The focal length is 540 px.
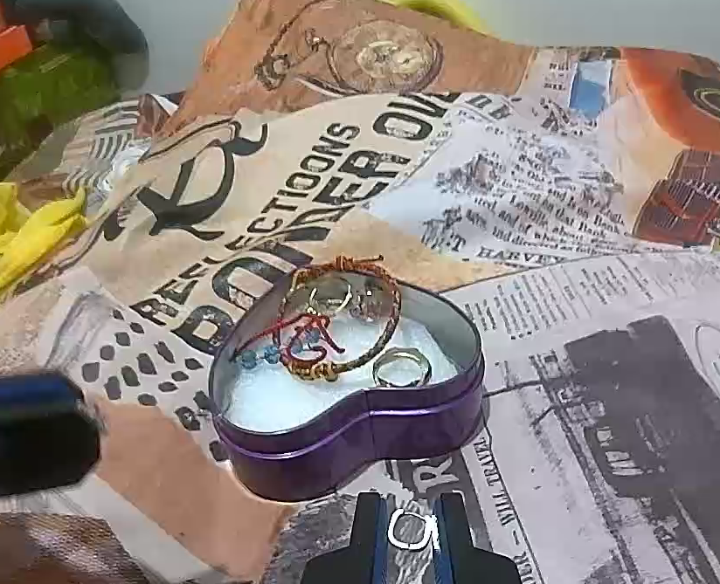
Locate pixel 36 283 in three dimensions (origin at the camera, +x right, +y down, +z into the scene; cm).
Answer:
(-21.3, -1.4, 31.2)

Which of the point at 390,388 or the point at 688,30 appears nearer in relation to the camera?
the point at 390,388

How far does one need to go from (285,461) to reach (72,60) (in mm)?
1730

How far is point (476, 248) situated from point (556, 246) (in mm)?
45

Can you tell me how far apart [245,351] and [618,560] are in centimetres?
15.3

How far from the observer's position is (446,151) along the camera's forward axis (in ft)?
1.12

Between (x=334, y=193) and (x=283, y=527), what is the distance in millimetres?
216

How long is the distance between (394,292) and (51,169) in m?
1.06

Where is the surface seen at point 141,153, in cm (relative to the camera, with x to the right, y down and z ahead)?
(-30.2, -20.0, 69.2)

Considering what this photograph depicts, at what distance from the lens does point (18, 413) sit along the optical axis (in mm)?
88

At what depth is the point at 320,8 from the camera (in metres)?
0.62

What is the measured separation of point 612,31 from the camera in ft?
3.82

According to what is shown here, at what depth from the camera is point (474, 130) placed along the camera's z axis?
0.35 meters

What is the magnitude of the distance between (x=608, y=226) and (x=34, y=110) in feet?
5.24

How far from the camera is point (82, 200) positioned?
2.127 ft

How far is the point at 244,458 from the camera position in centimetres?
17.4

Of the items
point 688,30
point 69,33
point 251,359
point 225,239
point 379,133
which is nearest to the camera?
point 251,359

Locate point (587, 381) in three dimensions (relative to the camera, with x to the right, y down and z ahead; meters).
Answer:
(0.093, 0.035, 0.206)

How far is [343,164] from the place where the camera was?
13.95 inches

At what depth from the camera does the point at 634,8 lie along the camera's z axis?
43.36 inches

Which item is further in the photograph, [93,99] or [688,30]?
[93,99]

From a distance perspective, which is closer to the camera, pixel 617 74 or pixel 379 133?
pixel 379 133

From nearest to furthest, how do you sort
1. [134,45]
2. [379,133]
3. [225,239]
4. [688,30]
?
1. [225,239]
2. [379,133]
3. [688,30]
4. [134,45]
